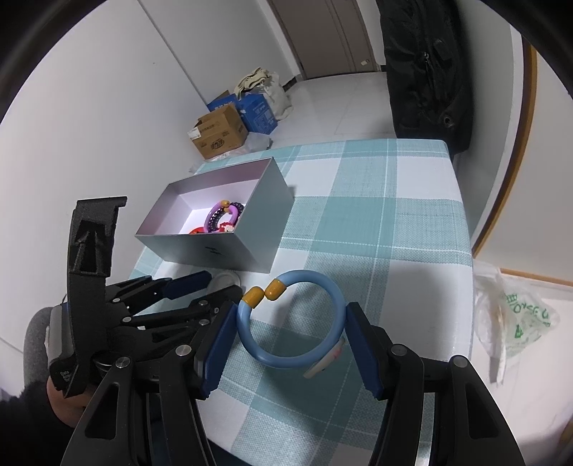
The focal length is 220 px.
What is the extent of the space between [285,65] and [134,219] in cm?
214.6

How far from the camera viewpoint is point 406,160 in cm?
22.6

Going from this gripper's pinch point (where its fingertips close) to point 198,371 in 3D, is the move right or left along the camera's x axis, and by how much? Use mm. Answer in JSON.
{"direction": "left", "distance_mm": 34}

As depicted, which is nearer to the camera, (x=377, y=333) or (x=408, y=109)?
(x=377, y=333)

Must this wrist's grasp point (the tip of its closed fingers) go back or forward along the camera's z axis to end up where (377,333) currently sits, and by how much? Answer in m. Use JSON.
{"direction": "back", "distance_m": 0.046}

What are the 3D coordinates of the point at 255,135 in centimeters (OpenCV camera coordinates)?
(-22.0, -66.5, 116.7)

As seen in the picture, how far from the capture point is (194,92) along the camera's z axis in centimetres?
102.2

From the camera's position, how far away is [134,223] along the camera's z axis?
913 mm

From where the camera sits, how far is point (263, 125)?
49.54 inches

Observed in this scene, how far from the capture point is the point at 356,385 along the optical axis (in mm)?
127

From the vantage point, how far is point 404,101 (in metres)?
0.310

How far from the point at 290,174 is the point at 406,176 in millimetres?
152

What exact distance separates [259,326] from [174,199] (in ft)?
0.769

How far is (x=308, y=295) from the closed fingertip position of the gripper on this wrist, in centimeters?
5.3

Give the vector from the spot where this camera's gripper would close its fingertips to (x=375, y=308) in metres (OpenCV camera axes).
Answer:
(0.061, 0.009, 0.024)

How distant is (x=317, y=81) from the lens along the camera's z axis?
183.6 centimetres

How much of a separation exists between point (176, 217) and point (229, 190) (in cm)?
10.3

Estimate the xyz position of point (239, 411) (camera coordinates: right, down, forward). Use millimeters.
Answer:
(-43, 131, 139)

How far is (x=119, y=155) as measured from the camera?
758 mm

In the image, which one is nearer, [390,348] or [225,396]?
[390,348]

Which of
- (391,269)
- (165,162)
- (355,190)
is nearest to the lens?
(391,269)

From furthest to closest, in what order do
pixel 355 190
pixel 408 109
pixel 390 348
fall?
pixel 408 109
pixel 355 190
pixel 390 348

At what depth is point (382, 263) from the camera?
172 mm

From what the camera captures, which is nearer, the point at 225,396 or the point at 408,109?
the point at 225,396

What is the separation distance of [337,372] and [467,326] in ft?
0.335

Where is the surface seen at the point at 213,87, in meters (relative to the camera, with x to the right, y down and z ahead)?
(-0.536, -1.099, 1.142)

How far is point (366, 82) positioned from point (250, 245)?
2.066 m
